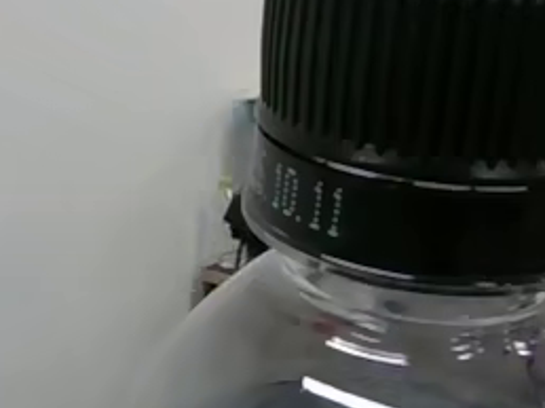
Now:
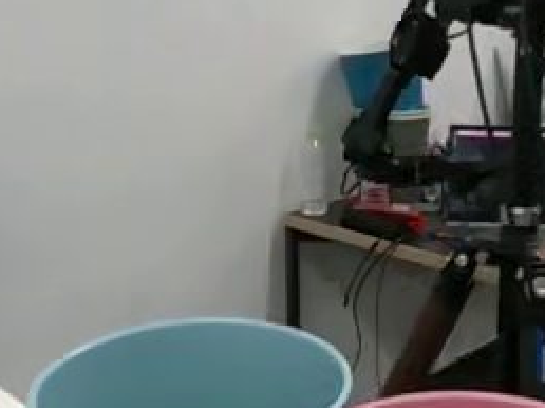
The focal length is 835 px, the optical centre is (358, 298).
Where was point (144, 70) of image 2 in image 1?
[31, 133]
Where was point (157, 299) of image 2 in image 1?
[66, 373]
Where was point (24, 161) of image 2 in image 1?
out of view
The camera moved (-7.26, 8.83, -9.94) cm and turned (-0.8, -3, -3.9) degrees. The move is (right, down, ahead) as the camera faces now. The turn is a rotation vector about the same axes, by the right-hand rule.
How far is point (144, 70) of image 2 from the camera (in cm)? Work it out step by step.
Same point in image 1: (31, 133)
Lens distortion: small
Without the rotation = (31, 133) rotated by (0.8, 3, 3.9) degrees = (92, 104)
Shift in x = 92 - 144 = -52 px
Pixels from centre = 92 - 358 = -266 px
Depth = (focal length * move right - pixels from centre * move ahead) / shift = (835 * (-7.26) - (-266) * (-9.94)) / (-52) = (-6062.1 - 2644.04) / (-52) = -8706.14 / (-52) = 167.4 cm
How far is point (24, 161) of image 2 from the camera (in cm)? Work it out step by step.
Same point in image 1: out of view, so can't triangulate
Estimated depth ~ 151.0 cm
